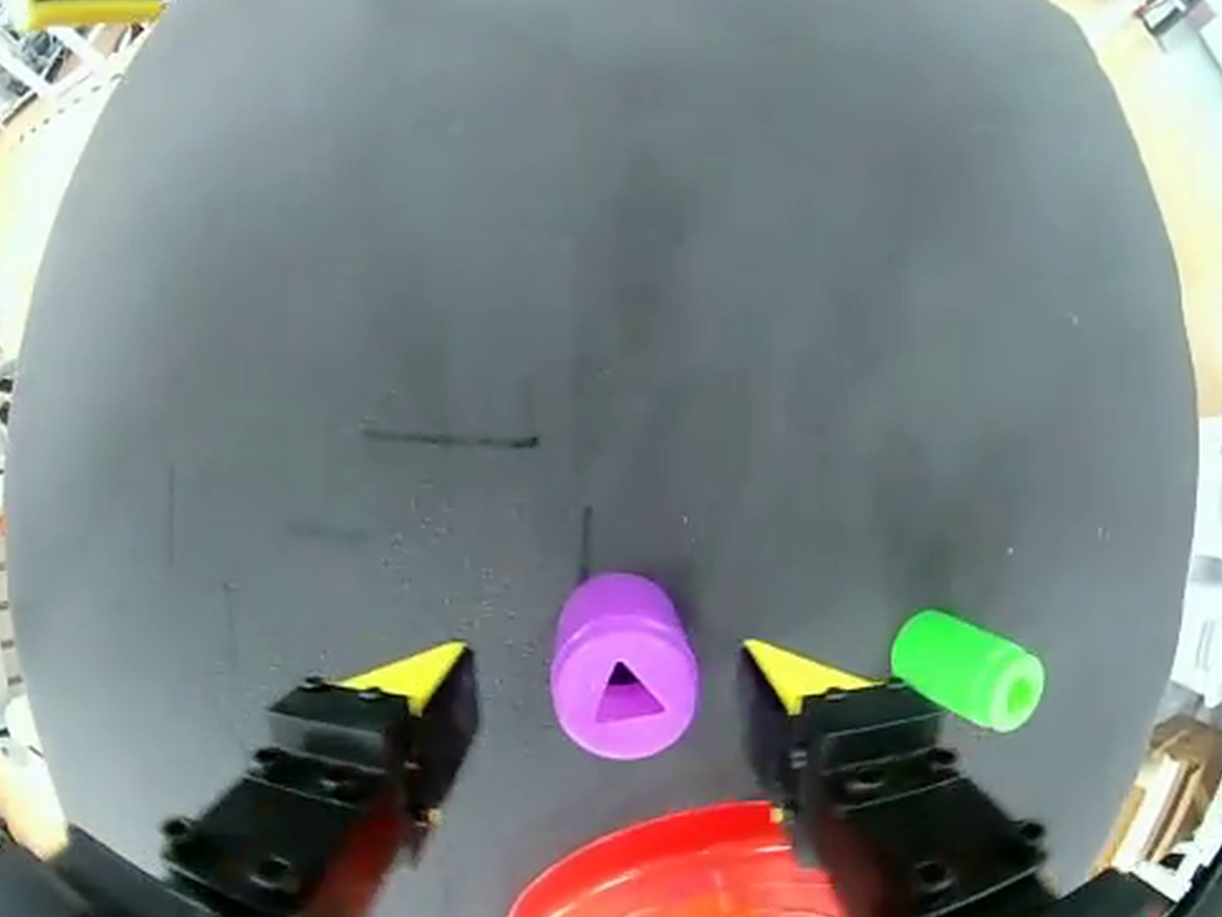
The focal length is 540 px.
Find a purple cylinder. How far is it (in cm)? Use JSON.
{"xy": [622, 655], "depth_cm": 10.0}
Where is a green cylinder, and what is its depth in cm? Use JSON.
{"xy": [975, 673], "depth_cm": 11.3}
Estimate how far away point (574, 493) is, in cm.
15.1
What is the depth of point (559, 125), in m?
0.153
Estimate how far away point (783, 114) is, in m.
0.155
